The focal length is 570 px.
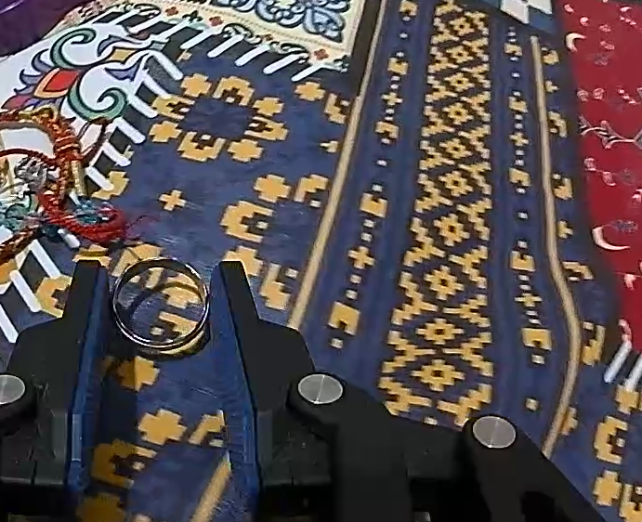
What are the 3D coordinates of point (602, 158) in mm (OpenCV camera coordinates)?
(112, -32, 203)

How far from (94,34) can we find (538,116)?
17.0 cm

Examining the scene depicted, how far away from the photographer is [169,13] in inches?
7.56

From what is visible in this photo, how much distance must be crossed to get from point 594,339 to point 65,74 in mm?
184

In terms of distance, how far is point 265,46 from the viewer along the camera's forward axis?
193 mm

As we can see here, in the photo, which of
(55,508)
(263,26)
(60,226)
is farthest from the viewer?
(263,26)

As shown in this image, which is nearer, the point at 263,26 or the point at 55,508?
the point at 55,508

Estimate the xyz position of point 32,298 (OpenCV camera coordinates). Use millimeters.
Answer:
(-70, 11, 129)

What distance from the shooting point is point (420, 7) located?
0.223 m

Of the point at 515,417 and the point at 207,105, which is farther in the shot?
the point at 207,105

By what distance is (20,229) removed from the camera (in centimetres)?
14.0

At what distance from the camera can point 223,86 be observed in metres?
0.181

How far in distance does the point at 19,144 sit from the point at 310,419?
13.1cm

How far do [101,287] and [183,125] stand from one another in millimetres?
75

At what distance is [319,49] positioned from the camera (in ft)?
0.649

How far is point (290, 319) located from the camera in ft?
0.448

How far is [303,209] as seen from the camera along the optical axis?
0.507 feet

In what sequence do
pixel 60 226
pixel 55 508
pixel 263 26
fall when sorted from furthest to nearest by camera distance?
pixel 263 26 → pixel 60 226 → pixel 55 508

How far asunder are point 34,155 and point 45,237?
0.107 feet

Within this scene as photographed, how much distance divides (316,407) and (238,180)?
8.8 centimetres

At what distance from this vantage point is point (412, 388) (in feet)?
0.417

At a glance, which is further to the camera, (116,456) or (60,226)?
(60,226)

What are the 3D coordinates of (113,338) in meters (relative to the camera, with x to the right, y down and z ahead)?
(-0.047, 0.019, 0.126)
